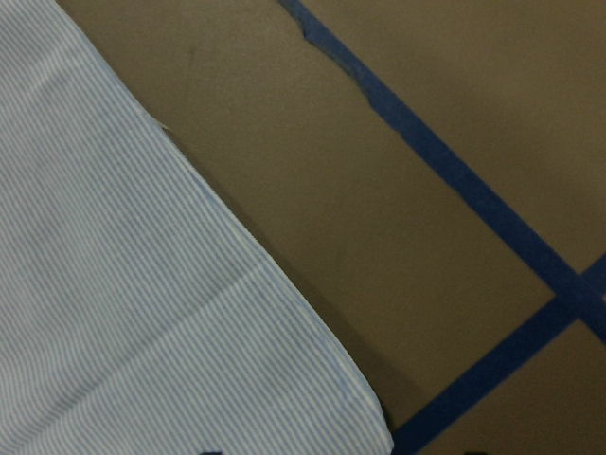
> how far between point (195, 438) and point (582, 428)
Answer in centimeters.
approximately 13.7 centimetres
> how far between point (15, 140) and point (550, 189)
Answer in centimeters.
approximately 23.3 centimetres
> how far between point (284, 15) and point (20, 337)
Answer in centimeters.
approximately 18.1 centimetres
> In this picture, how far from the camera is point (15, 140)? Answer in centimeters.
approximately 20.7 centimetres
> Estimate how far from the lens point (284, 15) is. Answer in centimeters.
approximately 18.8 centimetres
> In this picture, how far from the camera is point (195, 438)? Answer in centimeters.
approximately 16.7 centimetres
